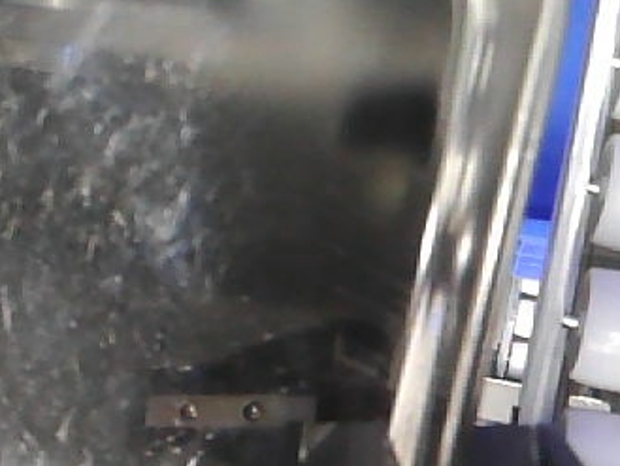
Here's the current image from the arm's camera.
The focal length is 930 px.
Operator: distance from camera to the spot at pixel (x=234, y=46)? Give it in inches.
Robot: The camera is 6.9 in from the spot at pixel (x=234, y=46).
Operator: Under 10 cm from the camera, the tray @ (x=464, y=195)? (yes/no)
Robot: no
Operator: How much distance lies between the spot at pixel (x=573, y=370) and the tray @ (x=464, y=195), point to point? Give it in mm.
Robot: About 97 mm.
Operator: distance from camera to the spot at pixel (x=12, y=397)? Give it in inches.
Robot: Around 7.5 in.
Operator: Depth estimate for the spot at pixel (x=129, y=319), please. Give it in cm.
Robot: 18.6 cm or so.
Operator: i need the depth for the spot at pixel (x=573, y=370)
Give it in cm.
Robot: Maybe 23.2 cm.
